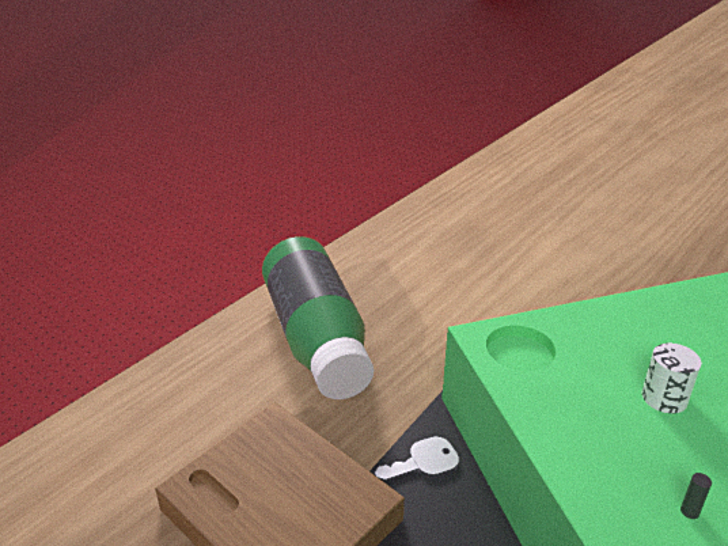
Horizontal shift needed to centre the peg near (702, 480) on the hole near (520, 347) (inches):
4
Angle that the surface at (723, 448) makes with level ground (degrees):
0
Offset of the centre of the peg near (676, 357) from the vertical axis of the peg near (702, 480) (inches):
2
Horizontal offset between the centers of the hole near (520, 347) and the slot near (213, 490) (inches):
6
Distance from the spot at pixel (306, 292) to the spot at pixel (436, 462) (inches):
4
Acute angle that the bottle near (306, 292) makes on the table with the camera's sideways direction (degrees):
71
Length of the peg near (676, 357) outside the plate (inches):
1
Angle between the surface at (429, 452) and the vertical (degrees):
90
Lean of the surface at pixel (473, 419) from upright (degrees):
0
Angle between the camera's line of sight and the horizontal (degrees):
35
